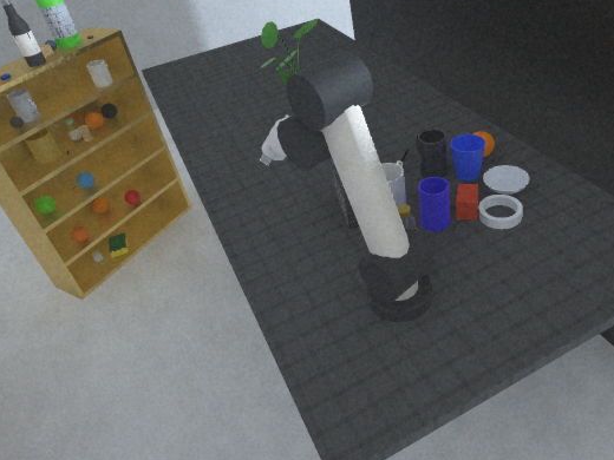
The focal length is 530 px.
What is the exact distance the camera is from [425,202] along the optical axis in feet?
3.789

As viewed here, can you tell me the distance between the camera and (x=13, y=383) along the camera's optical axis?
208.1 centimetres

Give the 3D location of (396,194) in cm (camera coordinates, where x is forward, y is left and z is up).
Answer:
(124.7, -21.3, 8.6)

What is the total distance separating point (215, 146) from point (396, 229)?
0.905 metres

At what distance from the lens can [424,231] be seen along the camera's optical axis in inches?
47.46

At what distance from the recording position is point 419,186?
1161 millimetres

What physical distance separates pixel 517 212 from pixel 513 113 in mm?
656

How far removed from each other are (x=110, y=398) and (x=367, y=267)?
133.1cm

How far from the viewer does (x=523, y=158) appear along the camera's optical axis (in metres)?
1.344

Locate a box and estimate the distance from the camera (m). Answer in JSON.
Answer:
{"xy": [466, 202], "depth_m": 1.176}

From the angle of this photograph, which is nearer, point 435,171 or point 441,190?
point 441,190

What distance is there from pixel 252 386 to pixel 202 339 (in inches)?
12.31

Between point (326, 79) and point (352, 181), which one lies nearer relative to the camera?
point (326, 79)

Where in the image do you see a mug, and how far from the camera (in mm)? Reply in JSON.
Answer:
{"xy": [432, 153], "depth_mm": 1295}

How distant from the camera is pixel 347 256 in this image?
119.3 cm

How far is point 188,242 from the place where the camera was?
2.524 m

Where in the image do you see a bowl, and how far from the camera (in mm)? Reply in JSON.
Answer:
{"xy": [505, 179], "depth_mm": 1285}

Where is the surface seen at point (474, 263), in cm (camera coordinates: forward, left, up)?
(110.1, -35.3, -7.1)

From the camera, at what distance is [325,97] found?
0.813 m
